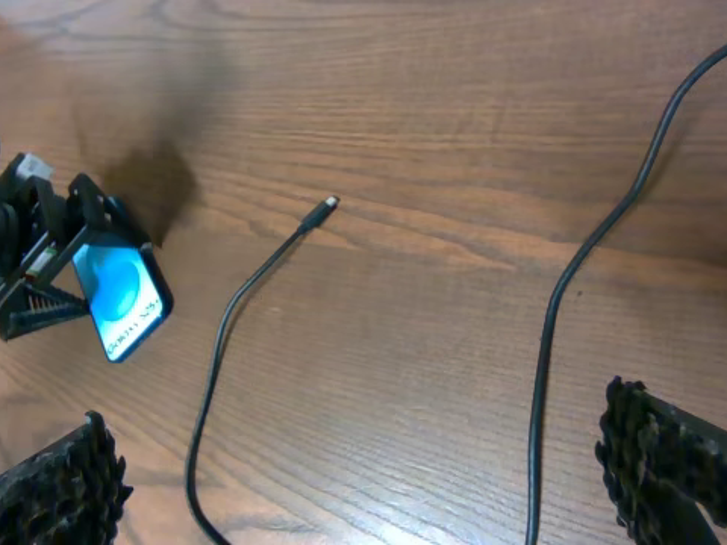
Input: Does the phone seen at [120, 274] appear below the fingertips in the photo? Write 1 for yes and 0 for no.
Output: 0
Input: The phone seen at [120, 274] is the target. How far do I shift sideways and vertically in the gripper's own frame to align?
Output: left by 0.191 m / down by 0.105 m
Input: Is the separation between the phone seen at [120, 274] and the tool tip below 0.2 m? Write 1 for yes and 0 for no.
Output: 0
